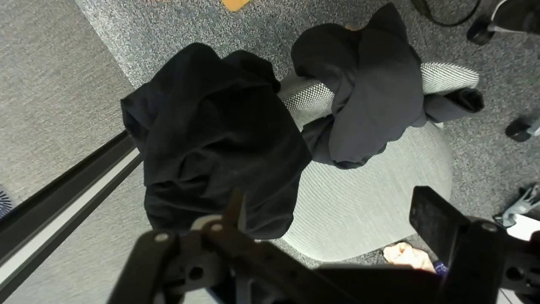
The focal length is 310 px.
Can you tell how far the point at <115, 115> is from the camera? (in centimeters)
123.2 centimeters
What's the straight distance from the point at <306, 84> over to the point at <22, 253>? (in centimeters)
57.2 centimeters
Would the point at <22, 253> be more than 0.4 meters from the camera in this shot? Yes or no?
Yes
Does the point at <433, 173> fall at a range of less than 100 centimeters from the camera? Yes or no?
Yes
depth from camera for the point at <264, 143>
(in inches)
11.4 inches
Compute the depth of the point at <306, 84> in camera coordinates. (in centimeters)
32.0 centimeters
